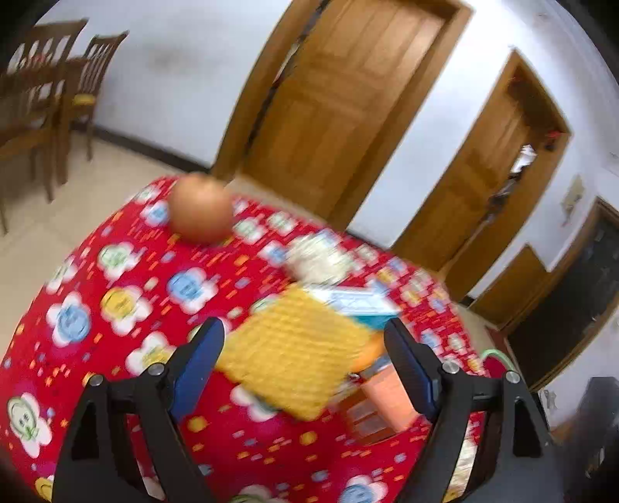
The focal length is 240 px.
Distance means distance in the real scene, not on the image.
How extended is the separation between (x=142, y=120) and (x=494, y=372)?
7.248 feet

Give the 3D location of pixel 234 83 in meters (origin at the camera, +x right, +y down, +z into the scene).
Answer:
(-0.429, -1.025, 1.094)

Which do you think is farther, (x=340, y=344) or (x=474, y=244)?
(x=474, y=244)

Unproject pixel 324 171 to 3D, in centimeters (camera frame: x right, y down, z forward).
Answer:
(12.3, -60.2, 161.9)

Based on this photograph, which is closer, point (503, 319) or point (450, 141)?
point (450, 141)

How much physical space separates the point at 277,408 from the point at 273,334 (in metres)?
0.052

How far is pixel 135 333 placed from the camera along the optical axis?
12.3 cm

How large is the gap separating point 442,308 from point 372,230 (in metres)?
1.255

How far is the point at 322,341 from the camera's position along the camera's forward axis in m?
0.157

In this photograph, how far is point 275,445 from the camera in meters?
0.113

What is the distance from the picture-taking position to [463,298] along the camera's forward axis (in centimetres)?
186.7

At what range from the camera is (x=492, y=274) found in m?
1.683

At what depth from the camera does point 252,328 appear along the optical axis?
15.4 cm

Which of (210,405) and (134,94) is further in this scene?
(134,94)

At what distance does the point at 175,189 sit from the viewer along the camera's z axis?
0.193 m

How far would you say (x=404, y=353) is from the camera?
84 millimetres

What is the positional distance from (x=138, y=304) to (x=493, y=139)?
2247mm

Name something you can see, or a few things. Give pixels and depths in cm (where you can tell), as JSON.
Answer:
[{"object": "apple", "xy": [201, 207], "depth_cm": 19.7}, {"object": "yellow mesh cloth", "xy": [294, 351]}, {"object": "orange carton", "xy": [382, 390], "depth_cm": 13.3}]
